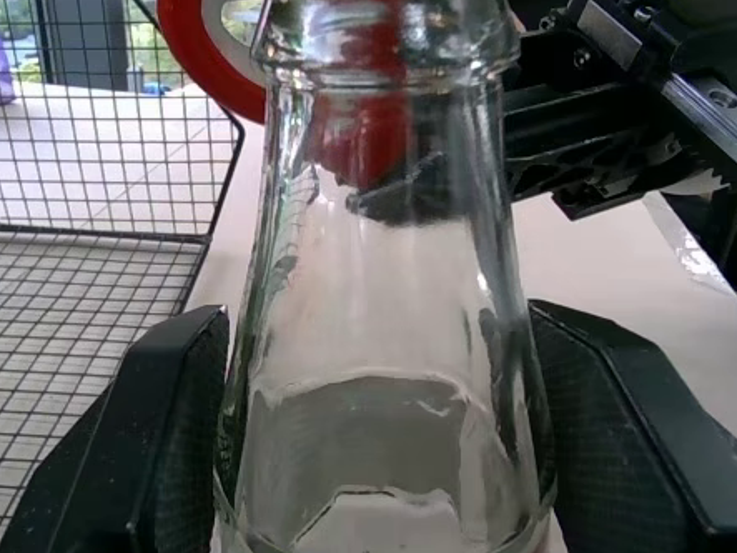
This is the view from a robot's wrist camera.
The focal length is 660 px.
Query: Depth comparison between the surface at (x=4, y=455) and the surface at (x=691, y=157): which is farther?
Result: the surface at (x=4, y=455)
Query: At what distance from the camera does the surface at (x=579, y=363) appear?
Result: ~8.2 centimeters
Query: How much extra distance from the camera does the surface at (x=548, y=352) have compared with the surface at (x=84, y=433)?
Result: ~2.2 centimeters
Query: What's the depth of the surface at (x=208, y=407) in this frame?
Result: ~8.3 centimeters
